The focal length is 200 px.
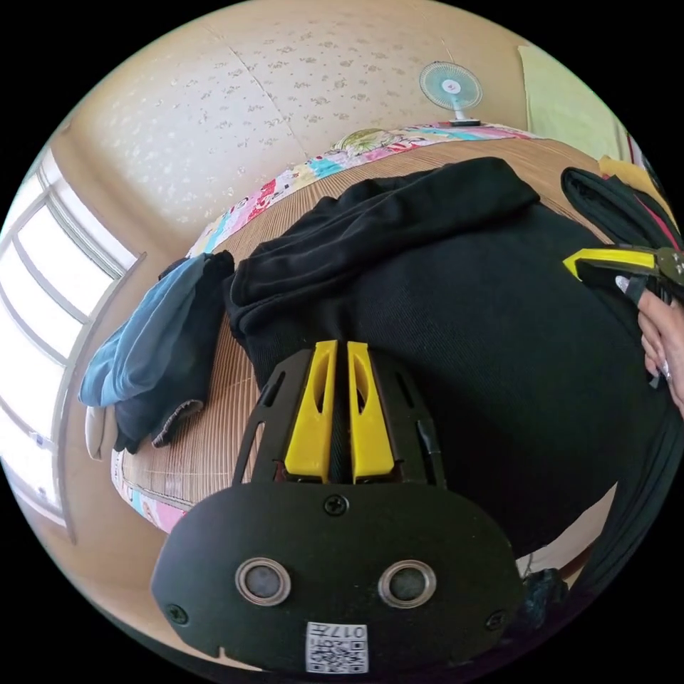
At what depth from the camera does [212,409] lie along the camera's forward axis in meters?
0.195

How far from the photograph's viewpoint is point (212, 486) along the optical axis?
0.147 metres

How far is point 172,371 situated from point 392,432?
0.255 metres

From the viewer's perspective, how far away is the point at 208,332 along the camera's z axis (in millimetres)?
255

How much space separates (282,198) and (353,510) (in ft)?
2.631

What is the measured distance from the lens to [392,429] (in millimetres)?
73

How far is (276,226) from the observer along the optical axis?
1.345ft

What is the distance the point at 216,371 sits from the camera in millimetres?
224

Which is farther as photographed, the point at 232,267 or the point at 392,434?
the point at 232,267

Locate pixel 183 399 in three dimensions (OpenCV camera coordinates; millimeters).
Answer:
(-186, 59, 181)

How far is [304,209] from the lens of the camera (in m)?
0.399

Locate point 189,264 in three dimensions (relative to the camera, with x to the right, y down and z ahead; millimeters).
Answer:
(-273, -146, 268)

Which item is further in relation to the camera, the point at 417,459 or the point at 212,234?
the point at 212,234

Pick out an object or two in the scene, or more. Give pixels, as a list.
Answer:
- blue garment [143,342]

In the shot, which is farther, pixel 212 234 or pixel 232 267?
pixel 212 234

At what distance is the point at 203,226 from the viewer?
1.130 metres

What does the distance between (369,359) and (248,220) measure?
2.607ft

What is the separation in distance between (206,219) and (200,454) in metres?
1.674
